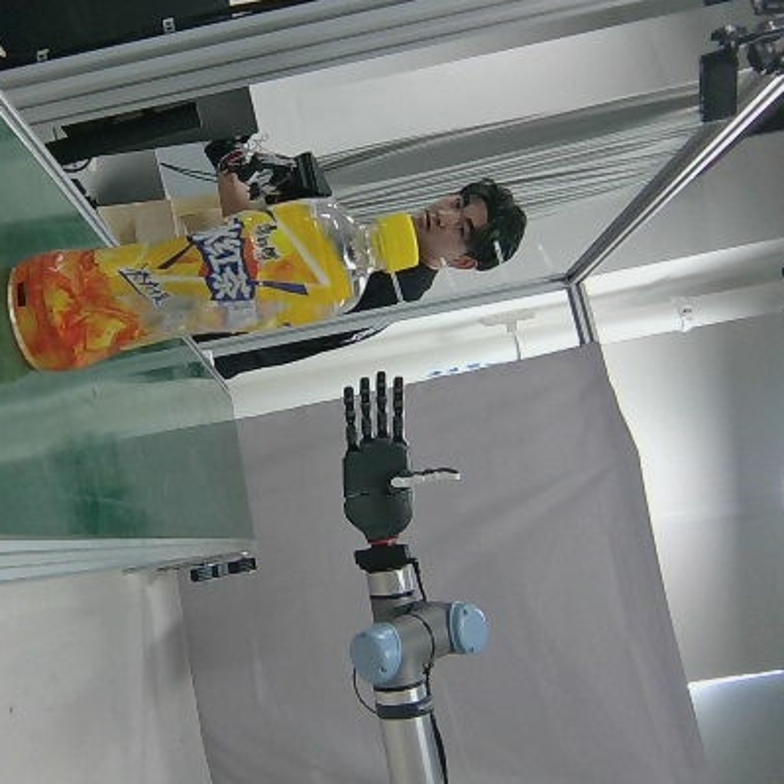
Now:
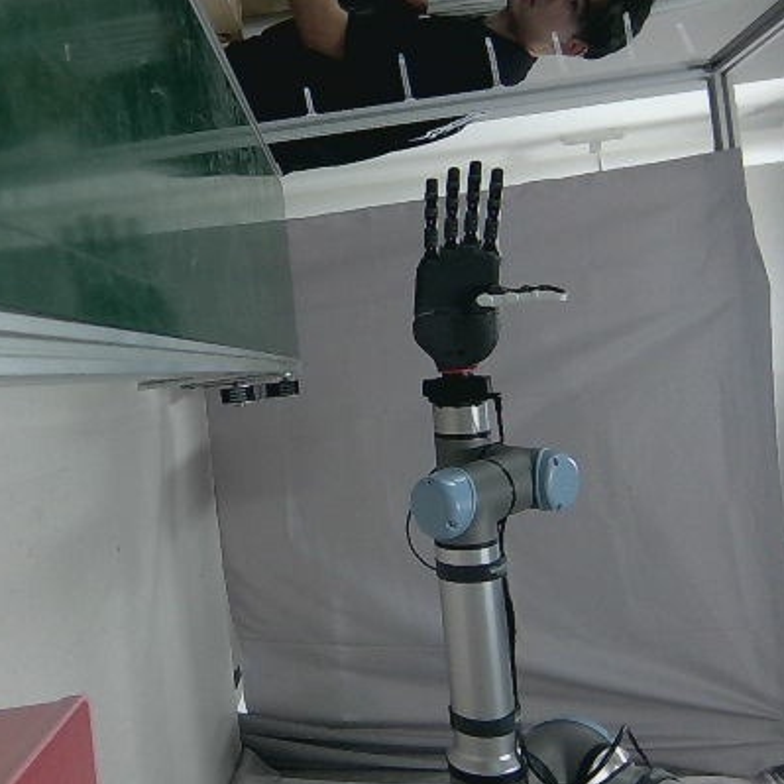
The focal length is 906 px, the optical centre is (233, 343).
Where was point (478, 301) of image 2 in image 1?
[393, 483]
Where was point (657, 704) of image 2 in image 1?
out of view
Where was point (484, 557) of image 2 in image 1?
[413, 696]
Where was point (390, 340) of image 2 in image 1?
[330, 518]
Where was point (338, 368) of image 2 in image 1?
[290, 544]
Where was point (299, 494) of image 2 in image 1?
[264, 659]
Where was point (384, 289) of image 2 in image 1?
[323, 474]
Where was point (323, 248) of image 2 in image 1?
[270, 442]
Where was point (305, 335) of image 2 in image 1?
[260, 516]
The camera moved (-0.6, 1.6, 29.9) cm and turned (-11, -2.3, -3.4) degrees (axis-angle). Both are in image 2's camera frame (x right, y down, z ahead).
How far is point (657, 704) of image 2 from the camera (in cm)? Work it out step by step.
Same point in image 1: out of view, so can't triangulate
Depth ~ 148.3 cm
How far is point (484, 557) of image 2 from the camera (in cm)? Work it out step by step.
Same point in image 1: (413, 696)
Lens distortion: small
With the camera's turn undone = (413, 696) rotated by (11, 2.3, 3.4) degrees = (425, 520)
Disparity in x = 425 - 484 = -59 px
Pixels from centre = 425 - 233 = 192 px
Depth = (focal length * move right - pixels from centre * move ahead) / disparity = (906 * (-0.6) - 192 * 29.9) / (-59) = (-543.6 - 5740.8) / (-59) = -6284.4 / (-59) = 106.5 cm
